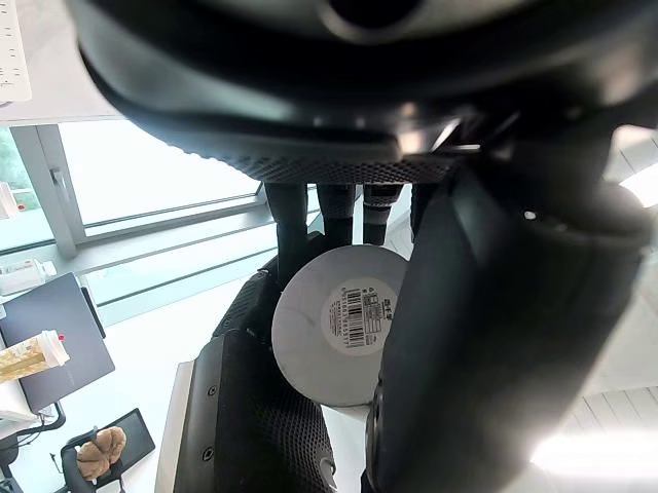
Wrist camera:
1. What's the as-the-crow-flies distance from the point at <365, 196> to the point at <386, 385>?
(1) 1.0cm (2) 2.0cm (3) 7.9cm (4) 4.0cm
(3)
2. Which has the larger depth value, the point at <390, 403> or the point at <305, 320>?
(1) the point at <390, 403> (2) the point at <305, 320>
(2)
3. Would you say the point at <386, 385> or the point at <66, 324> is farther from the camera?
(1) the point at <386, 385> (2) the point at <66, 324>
(2)
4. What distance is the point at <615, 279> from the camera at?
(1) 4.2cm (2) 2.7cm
(1)
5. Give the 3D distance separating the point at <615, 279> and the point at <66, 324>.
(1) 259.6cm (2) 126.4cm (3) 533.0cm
(2)
